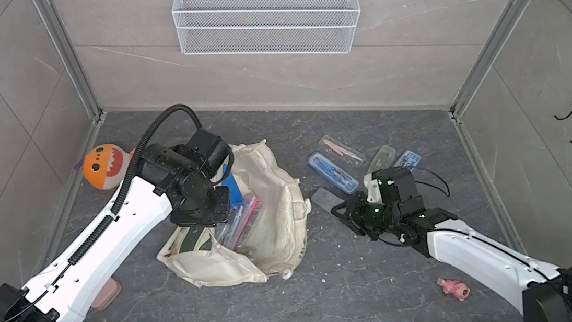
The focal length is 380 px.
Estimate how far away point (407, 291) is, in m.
0.87
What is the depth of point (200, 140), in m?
0.59
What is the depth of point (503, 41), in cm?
104.7
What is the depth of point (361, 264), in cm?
91.2
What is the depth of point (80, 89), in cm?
116.0
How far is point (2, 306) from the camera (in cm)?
40.4
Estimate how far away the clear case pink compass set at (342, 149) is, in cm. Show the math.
Edge pixels: (320, 138), (364, 160)
True size ≈ 14.3 cm
Apparent size = √((364 − 320)² + (160 − 138)²) = 49 px
Depth = focal length × true size / apparent size = 380 × 14.3 / 49 = 110.9 cm
